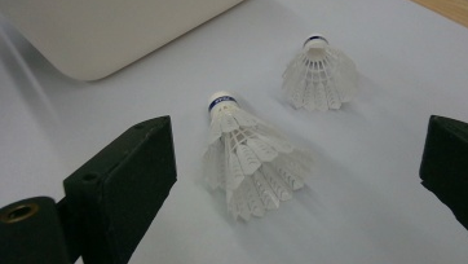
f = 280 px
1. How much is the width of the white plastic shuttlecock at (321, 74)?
~6.1 cm.
